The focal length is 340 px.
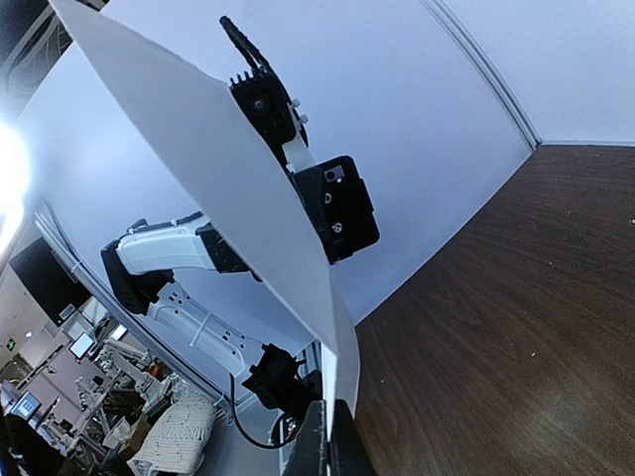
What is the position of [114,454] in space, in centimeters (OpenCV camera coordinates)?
(-177.3, 186.8, 206.6)

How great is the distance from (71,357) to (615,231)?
4.621 m

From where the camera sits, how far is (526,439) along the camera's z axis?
25.6 centimetres

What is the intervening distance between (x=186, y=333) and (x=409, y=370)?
35.1cm

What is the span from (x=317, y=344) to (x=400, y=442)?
38.4 cm

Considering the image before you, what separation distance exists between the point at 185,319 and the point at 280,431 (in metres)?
0.289

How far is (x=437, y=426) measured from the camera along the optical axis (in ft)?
1.164

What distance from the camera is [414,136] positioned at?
686 millimetres

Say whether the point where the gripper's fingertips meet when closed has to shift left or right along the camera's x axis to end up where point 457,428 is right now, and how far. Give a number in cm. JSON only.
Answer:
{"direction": "right", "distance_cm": 15.9}

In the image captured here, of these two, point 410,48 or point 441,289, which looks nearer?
point 441,289

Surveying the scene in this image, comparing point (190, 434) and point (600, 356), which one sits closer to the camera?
point (600, 356)

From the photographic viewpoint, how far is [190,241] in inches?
14.47

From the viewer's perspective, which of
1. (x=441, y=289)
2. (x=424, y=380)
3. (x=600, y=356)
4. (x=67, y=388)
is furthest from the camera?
(x=67, y=388)

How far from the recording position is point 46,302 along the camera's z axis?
647mm

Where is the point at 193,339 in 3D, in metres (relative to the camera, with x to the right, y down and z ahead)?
(-0.200, 0.162, 0.483)

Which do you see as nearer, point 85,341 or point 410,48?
point 410,48

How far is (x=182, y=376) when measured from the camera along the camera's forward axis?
0.725m

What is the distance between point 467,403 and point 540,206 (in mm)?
374

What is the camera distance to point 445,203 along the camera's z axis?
0.726 metres

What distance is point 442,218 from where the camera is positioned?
731 mm

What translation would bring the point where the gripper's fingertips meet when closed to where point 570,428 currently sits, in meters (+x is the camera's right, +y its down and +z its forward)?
(0.239, 0.133, 0.135)

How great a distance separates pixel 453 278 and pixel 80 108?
845 millimetres

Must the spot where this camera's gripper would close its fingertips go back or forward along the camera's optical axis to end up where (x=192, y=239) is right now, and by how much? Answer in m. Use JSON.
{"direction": "forward", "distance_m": 0.271}

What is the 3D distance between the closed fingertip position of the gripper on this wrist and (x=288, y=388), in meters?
0.472

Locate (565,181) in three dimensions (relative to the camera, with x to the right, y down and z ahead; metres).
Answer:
(0.447, -0.099, 0.504)

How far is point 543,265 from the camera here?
42.0cm

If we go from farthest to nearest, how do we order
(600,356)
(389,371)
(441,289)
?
(441,289), (389,371), (600,356)
